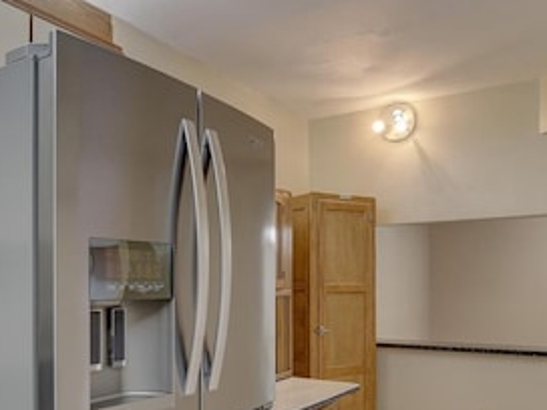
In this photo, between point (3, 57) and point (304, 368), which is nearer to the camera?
point (3, 57)

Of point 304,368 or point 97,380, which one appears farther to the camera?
point 304,368

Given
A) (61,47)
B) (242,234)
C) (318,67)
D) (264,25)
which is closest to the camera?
(61,47)

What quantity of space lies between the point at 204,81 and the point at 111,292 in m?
2.15

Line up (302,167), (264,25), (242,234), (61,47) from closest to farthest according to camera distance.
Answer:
(61,47) < (242,234) < (264,25) < (302,167)

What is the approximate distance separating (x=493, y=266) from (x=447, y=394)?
830mm

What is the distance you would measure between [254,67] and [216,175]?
1874mm

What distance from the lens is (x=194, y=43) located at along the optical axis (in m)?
3.00

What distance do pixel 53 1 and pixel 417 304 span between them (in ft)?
9.29

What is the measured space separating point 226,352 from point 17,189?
714 mm

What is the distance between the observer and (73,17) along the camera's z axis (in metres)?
2.13

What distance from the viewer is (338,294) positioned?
3622mm

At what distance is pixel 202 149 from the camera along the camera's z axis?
157 centimetres

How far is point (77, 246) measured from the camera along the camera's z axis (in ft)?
3.97

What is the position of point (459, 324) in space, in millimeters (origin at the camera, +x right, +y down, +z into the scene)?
(1115, 744, 3783)

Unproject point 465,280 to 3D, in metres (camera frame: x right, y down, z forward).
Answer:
(1.14, 0.47, 3.78)

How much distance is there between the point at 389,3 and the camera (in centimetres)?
267

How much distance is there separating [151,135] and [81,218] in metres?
0.29

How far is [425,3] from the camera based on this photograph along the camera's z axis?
2692 millimetres

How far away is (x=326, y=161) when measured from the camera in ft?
14.1

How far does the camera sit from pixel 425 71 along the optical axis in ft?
11.6

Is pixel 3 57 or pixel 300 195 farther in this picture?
pixel 300 195

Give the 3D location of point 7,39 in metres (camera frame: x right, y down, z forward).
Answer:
(-0.79, -0.49, 1.76)
